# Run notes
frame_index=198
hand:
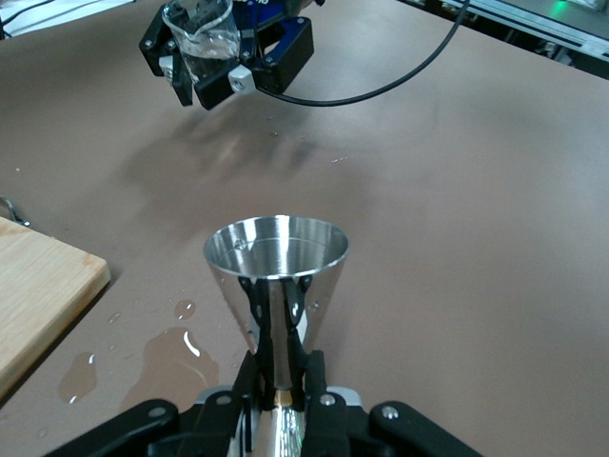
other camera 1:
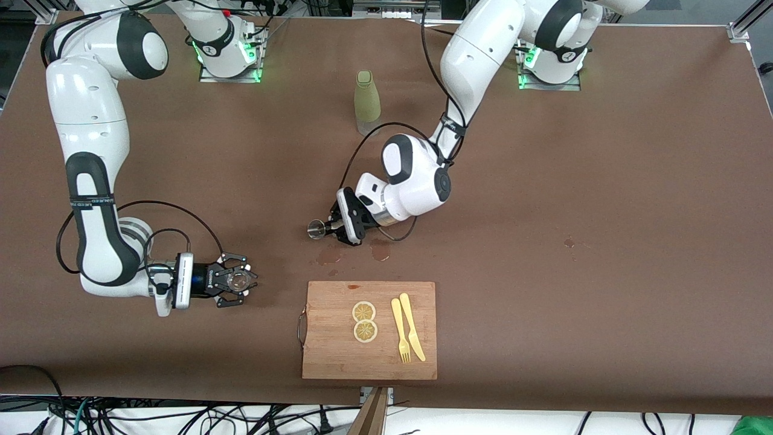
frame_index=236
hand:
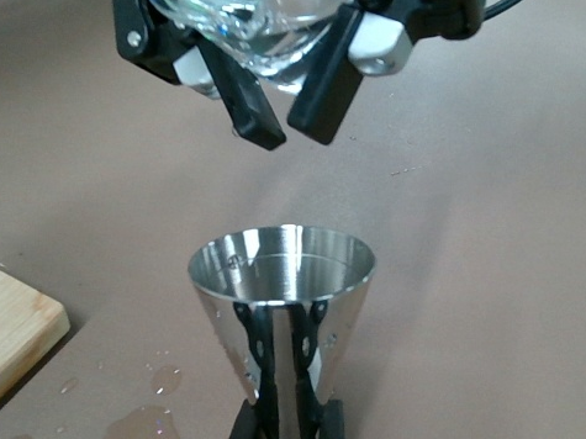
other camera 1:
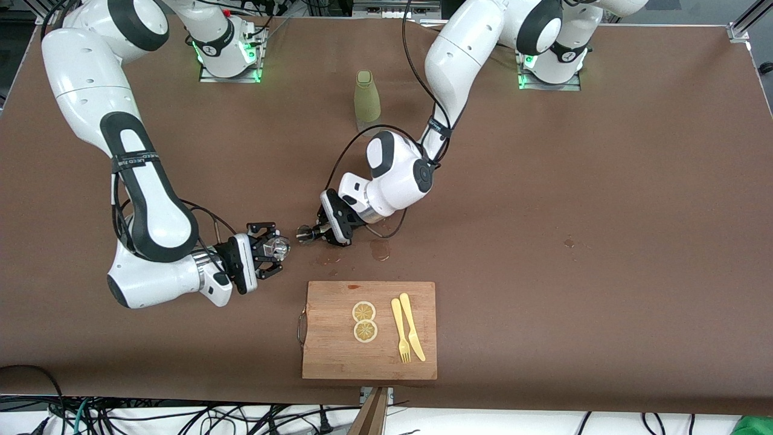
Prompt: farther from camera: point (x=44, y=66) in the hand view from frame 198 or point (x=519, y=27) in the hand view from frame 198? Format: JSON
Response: {"value": "point (x=519, y=27) in the hand view from frame 198"}

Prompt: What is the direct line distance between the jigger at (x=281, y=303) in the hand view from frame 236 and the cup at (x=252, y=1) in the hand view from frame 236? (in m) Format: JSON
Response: {"value_m": 0.105}

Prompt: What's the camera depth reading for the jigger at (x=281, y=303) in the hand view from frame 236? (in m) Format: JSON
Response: {"value_m": 0.099}

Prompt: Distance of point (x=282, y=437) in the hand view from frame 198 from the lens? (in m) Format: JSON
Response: {"value_m": 0.130}

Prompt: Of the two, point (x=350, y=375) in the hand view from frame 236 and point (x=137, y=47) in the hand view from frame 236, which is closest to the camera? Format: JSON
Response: {"value": "point (x=137, y=47) in the hand view from frame 236"}

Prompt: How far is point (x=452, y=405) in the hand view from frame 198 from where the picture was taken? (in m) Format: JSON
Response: {"value_m": 0.242}

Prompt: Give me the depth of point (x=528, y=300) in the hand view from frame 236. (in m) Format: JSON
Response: {"value_m": 0.303}

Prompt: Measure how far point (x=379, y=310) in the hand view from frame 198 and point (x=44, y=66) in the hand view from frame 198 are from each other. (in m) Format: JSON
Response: {"value_m": 0.431}

